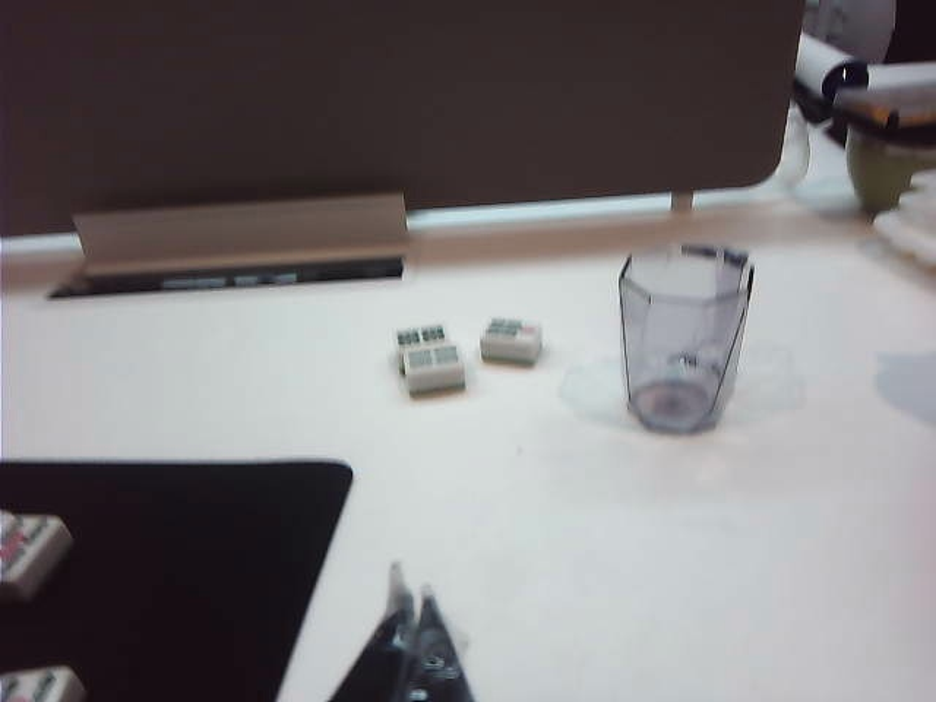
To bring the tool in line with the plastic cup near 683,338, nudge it right.
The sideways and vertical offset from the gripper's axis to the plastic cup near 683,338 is 12.9 cm to the right and 12.5 cm down.
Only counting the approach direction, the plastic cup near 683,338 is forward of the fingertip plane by 29.0 cm.
